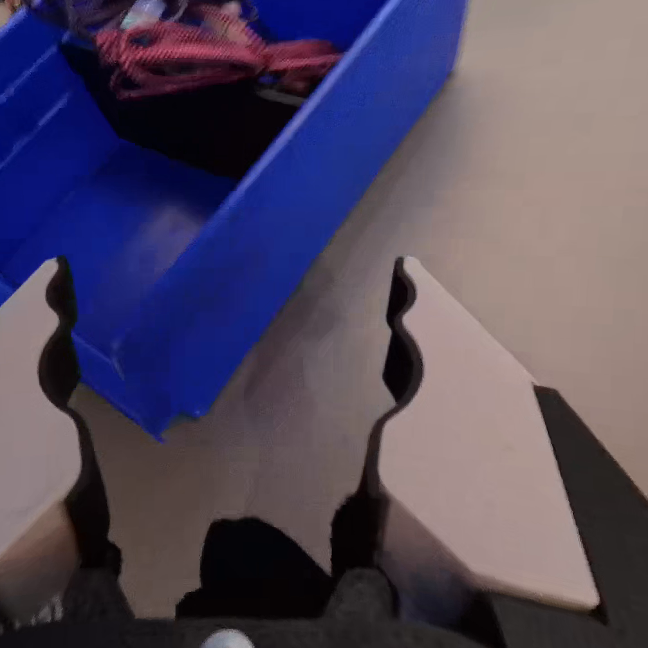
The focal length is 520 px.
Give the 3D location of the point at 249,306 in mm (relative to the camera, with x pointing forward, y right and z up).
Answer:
(227, -35, 8)

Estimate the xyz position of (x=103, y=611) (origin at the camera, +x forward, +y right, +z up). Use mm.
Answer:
(54, -24, -31)

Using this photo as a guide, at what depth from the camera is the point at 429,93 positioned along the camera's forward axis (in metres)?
0.306

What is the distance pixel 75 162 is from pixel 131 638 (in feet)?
1.135

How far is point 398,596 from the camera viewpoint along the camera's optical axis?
0.077 metres

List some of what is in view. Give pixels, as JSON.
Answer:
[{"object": "red cable", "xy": [197, 62]}]

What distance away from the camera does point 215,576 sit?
213mm

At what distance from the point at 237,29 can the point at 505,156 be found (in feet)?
0.510

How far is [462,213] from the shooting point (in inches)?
11.08

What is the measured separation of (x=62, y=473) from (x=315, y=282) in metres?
0.213

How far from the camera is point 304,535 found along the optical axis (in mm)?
217

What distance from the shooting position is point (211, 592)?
0.210 m

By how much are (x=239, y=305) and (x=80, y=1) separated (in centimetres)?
17.2

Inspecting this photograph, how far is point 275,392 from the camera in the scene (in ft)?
0.813

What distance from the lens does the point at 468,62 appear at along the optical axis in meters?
0.334
